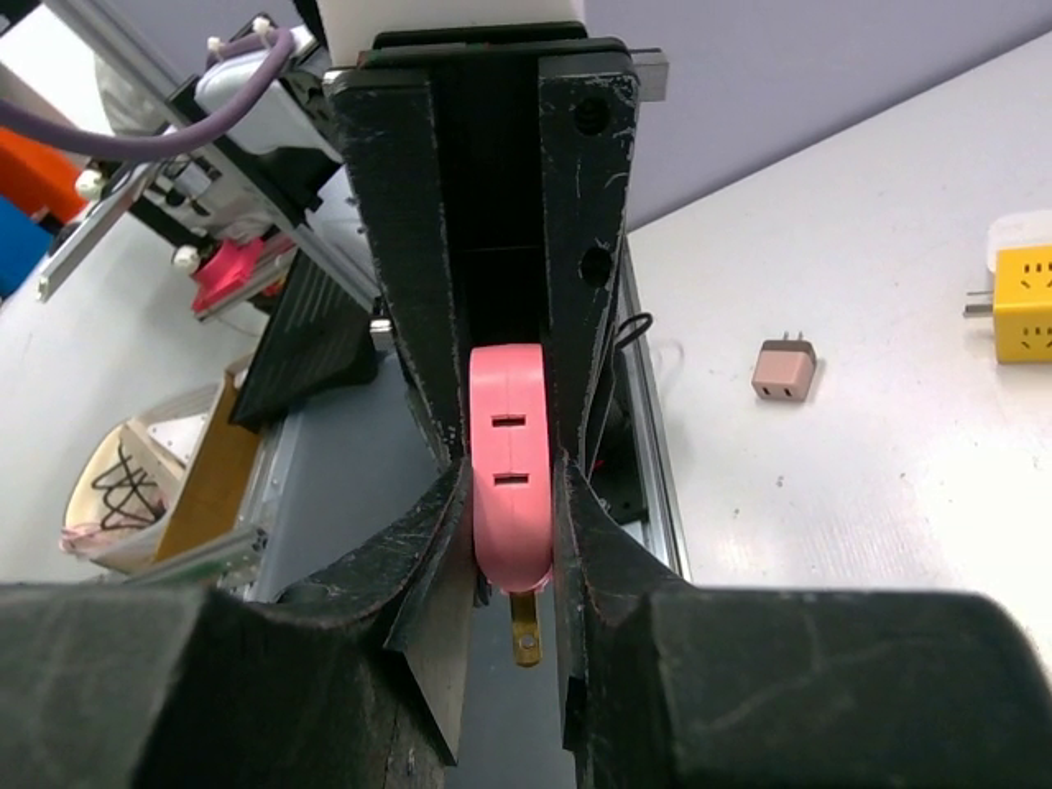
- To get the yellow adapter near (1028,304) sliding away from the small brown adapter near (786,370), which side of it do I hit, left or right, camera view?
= left
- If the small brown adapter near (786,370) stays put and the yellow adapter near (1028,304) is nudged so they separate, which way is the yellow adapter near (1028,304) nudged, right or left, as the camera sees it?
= right
